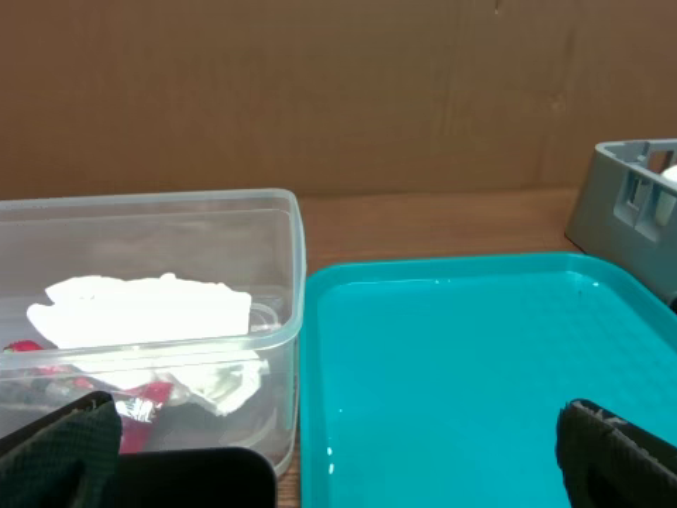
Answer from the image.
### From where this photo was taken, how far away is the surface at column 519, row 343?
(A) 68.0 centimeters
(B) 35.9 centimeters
(B) 35.9 centimeters

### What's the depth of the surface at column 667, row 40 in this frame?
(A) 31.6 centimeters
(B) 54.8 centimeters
(B) 54.8 centimeters

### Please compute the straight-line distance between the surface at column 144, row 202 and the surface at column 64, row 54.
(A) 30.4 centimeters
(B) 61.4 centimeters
(A) 30.4 centimeters

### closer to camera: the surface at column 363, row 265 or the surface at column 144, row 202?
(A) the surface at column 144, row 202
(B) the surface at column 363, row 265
(A) the surface at column 144, row 202

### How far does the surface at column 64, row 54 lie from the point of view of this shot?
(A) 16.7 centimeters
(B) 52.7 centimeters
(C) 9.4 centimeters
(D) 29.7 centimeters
(B) 52.7 centimeters

